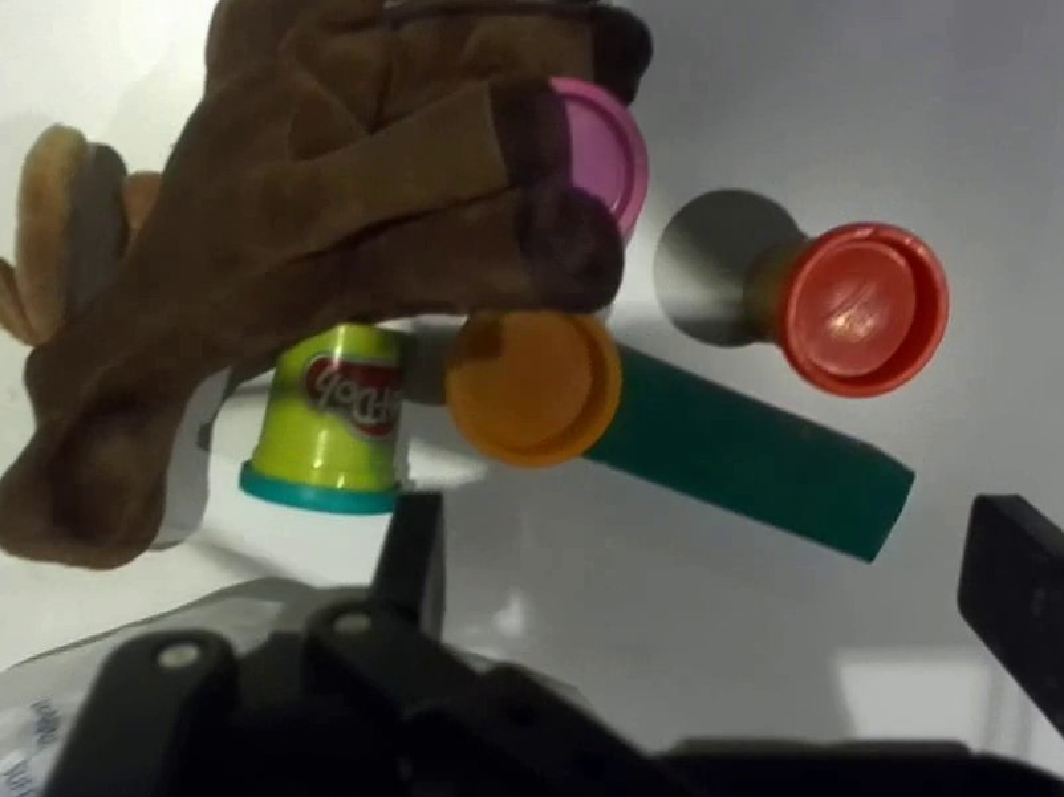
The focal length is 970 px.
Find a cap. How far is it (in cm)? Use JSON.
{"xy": [535, 360], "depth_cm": 28.3}
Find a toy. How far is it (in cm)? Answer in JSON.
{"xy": [369, 200], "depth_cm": 24.6}
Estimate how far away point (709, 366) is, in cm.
34.1
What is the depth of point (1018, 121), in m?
0.331
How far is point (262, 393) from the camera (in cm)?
32.4
